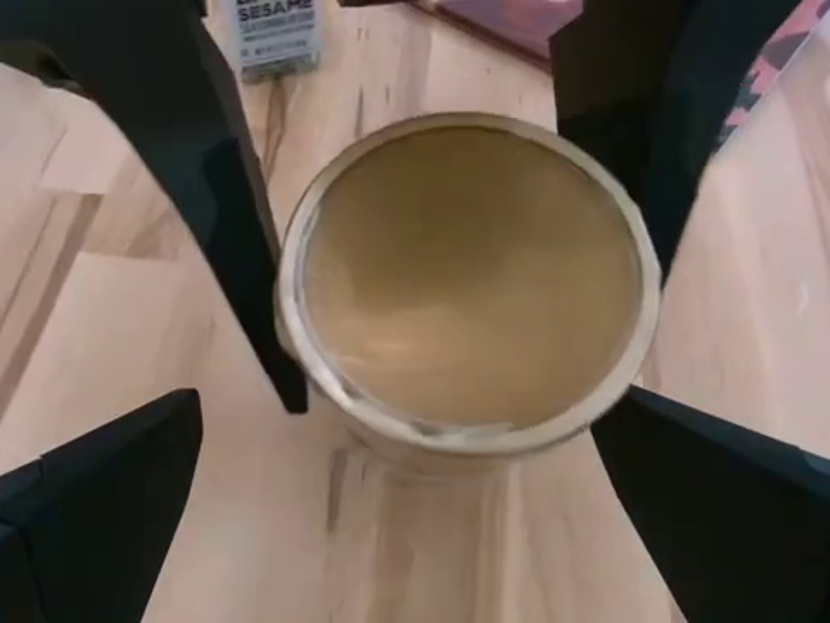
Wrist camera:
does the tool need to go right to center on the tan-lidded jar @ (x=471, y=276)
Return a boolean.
True
